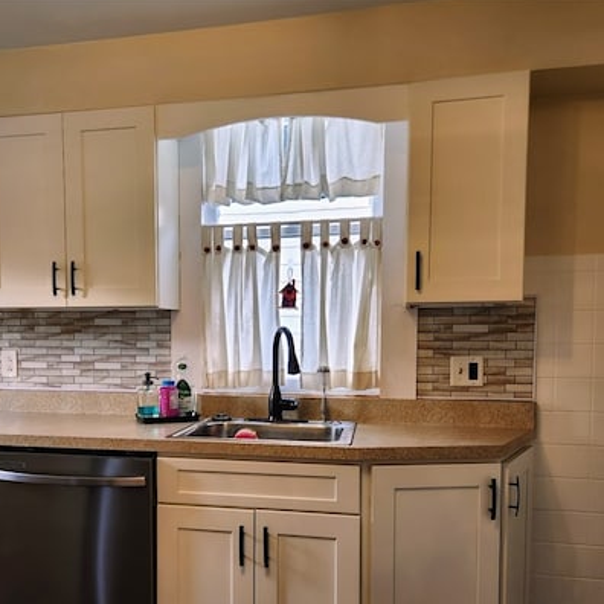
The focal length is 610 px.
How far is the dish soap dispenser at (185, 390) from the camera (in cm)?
247.7
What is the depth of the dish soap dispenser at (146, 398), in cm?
246.7
